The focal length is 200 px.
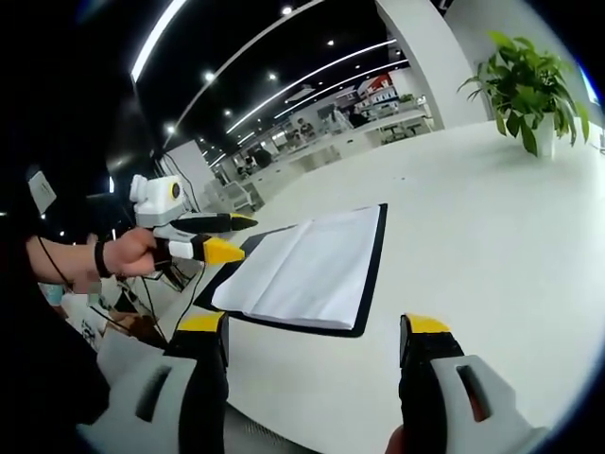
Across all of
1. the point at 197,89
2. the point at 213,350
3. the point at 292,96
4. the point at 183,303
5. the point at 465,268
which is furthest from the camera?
the point at 292,96

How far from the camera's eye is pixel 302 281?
328 mm

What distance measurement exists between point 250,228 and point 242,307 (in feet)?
1.613

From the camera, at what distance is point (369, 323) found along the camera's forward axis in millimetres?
212

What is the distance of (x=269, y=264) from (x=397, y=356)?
337mm

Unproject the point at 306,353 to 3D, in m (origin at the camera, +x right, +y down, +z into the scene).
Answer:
(-0.004, 0.151, 0.215)

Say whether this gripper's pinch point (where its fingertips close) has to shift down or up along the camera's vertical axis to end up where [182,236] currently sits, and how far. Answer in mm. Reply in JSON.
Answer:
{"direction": "up", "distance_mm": 55}

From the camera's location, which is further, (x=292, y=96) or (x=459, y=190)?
(x=292, y=96)

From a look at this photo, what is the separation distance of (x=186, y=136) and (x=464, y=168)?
5433 millimetres

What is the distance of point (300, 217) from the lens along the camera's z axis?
24.56 inches

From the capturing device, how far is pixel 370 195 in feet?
1.687

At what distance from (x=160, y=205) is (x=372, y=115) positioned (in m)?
4.896

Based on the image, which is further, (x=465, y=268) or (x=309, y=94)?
(x=309, y=94)

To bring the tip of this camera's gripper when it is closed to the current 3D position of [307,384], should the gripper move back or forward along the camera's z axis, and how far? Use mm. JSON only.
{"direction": "forward", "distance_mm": 50}

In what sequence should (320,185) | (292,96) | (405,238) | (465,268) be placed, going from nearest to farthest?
(465,268) < (405,238) < (320,185) < (292,96)

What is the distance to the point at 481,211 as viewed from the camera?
24.8 cm

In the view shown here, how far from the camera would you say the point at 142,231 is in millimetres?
207

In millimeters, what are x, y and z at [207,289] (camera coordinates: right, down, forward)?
(-291, 165, 497)

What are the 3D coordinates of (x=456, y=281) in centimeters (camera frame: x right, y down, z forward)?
(17.8, 6.1, 19.1)

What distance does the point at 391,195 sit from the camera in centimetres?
45.3

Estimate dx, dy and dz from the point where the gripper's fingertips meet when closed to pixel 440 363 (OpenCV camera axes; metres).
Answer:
(0.056, 0.000, -0.062)

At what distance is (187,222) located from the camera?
0.264m

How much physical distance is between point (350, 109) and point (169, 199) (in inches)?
206.59

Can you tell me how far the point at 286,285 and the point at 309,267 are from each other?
52 millimetres

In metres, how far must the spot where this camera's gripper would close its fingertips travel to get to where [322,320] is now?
0.117

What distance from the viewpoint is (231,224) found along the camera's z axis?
305 millimetres
